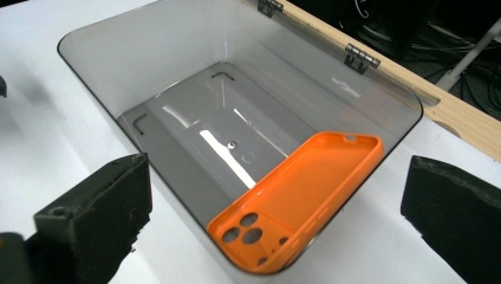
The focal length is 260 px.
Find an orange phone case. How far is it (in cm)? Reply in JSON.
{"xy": [266, 226], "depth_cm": 20.0}
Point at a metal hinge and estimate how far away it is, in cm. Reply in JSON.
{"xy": [359, 60], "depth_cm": 20.4}
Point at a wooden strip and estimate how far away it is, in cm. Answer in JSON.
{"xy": [453, 114], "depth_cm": 33.7}
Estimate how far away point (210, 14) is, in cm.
28.5
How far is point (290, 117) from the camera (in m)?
0.291
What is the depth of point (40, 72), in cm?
31.5
